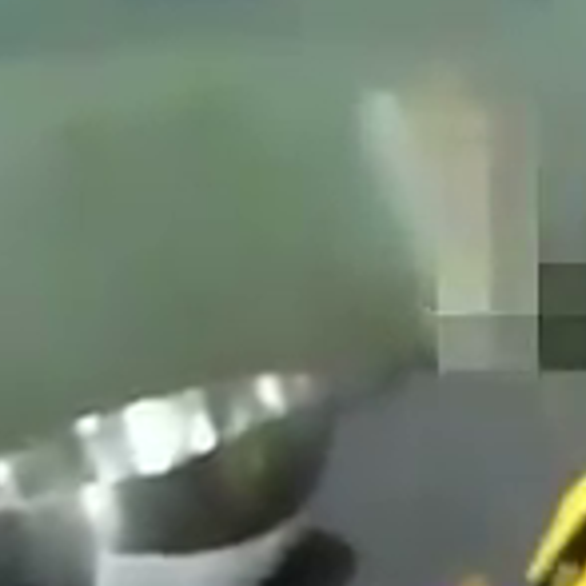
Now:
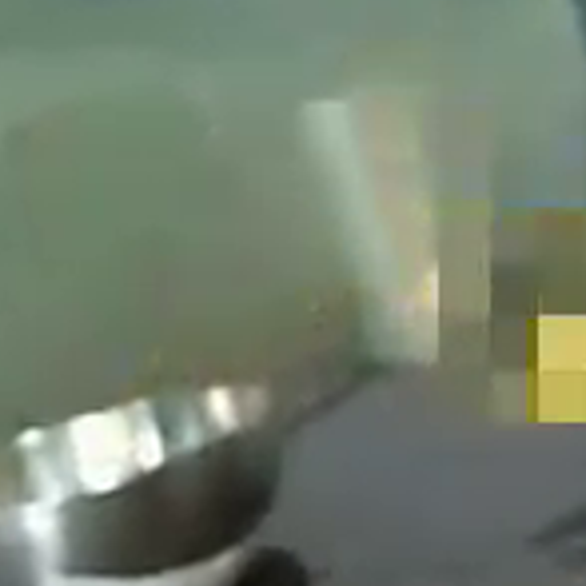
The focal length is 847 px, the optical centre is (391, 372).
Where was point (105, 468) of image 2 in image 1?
[159, 451]
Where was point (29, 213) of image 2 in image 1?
[86, 209]
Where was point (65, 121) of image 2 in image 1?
[120, 119]
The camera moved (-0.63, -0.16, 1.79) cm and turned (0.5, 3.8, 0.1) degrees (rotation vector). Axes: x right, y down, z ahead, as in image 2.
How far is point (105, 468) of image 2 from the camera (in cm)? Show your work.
Match in image 1: (159, 451)
Lens distortion: too large to triangulate
Depth ~ 43.2 cm
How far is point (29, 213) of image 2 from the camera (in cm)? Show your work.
Match in image 1: (86, 209)
Lens distortion: too large to triangulate
Depth ~ 74.5 cm
